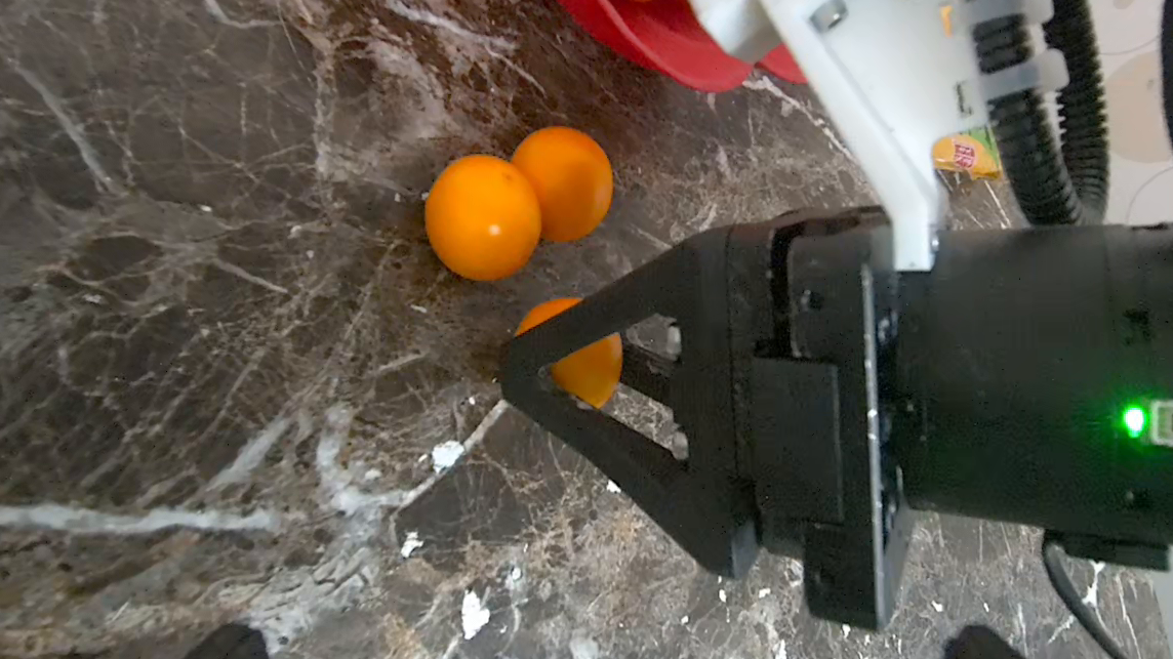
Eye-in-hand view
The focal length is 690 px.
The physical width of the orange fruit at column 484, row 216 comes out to 3 centimeters.
